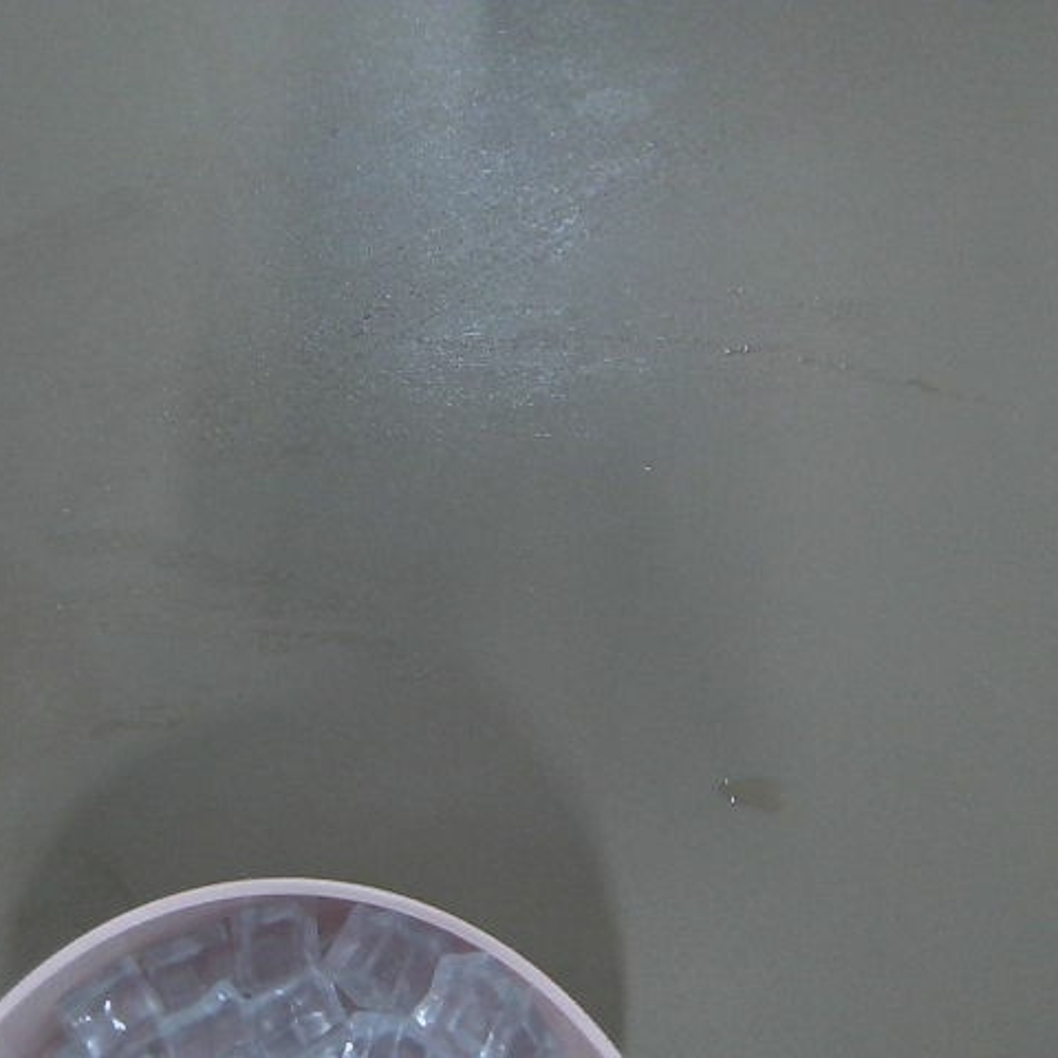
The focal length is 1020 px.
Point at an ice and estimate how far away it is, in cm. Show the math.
Location: (384, 953)
Edge pixels: (336, 936), (429, 983)
Span in the image = sqrt((429 - 336)^2 + (983 - 936)^2) = 104 px
Actual span ≈ 2.8 cm
Depth = focal length * actual span / span in the image = 1020 * 2.8 / 104 = 27.5 cm
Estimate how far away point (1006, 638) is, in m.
0.347
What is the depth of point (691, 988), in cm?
33.2
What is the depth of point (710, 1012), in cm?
33.1
